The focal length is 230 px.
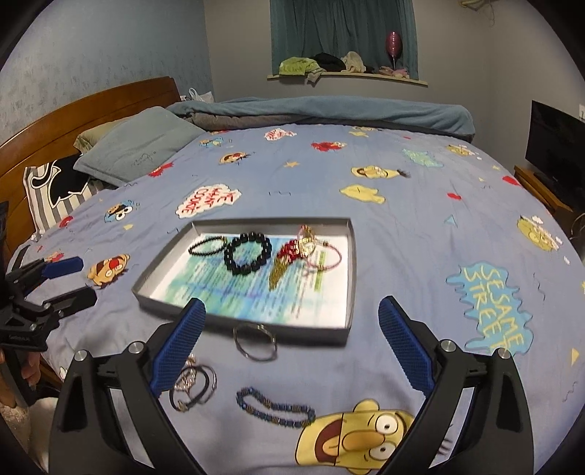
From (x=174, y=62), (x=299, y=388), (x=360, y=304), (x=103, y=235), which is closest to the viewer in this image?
(x=299, y=388)

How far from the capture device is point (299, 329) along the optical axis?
0.197 meters

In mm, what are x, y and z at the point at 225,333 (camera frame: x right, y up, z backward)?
(-74, -108, -236)

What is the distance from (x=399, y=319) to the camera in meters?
0.082

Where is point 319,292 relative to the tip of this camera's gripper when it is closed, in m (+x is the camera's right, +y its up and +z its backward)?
(0.035, -0.029, -0.140)

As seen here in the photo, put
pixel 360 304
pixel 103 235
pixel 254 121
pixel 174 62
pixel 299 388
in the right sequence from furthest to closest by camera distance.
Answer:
pixel 174 62 > pixel 254 121 > pixel 103 235 > pixel 360 304 > pixel 299 388

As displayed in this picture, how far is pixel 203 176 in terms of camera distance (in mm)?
649

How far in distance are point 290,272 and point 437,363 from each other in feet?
0.836

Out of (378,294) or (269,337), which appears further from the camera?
(378,294)

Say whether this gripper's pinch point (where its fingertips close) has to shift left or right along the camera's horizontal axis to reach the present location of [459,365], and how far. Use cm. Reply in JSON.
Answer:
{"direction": "right", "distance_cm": 5.5}

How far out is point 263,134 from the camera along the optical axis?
961mm

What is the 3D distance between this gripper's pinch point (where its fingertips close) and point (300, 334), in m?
0.092

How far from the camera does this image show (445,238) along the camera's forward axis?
0.315 metres

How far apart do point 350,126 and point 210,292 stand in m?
1.052

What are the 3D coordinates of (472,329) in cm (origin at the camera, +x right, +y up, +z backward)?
(21.9, -10.7, -18.7)

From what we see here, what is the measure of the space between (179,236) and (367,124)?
1036mm

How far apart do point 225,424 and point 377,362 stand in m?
0.161

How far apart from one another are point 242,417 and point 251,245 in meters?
0.259

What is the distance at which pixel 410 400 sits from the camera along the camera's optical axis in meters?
0.142

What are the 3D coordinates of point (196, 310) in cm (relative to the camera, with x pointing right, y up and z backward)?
(-4.4, -3.3, -9.6)

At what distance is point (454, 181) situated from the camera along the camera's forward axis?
47.0 cm

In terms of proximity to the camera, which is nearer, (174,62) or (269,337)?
(269,337)

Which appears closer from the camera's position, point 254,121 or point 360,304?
point 360,304

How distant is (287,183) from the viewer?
533mm

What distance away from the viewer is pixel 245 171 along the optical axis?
24.76 inches

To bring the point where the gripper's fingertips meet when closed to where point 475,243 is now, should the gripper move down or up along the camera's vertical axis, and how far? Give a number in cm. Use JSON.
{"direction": "up", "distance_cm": 2.9}

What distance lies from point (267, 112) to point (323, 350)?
1.196 metres
